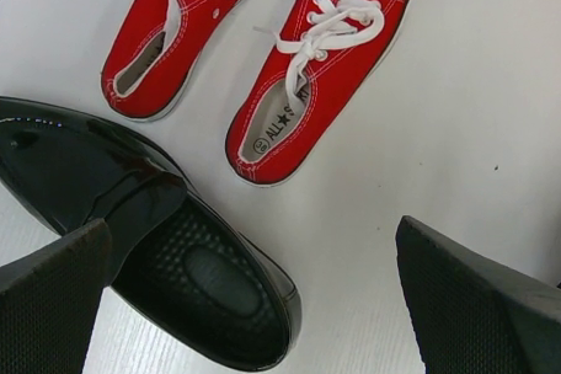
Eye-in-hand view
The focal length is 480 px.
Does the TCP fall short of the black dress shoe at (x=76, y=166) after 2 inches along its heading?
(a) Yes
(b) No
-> a
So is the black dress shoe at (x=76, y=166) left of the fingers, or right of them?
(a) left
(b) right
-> a
